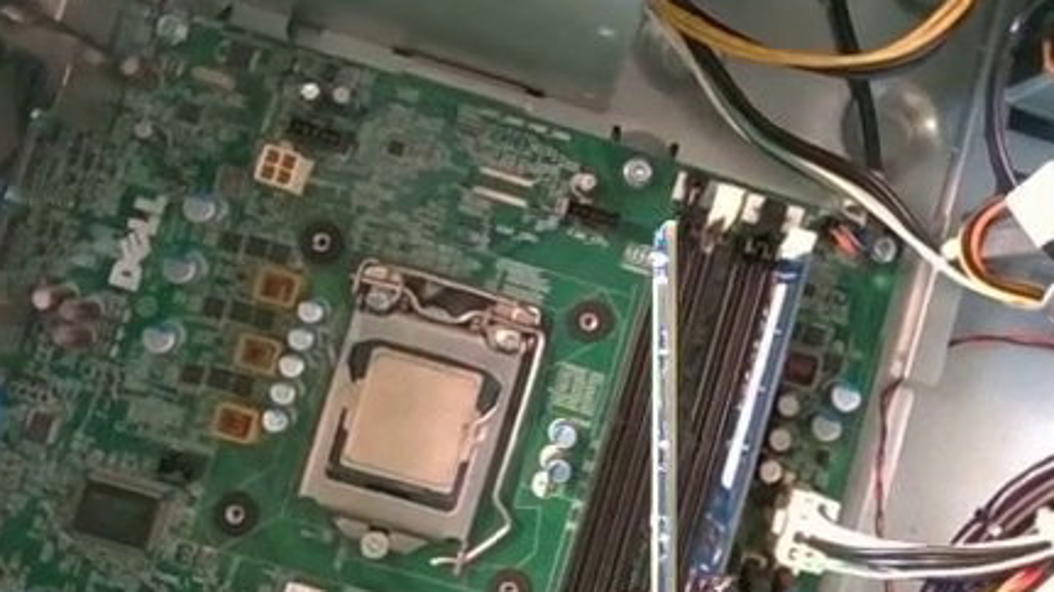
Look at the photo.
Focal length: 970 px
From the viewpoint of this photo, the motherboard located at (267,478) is ten inches away.
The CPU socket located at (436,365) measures two inches across.
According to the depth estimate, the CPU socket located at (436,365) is ten inches from the camera.
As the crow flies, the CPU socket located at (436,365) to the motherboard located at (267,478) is two inches.
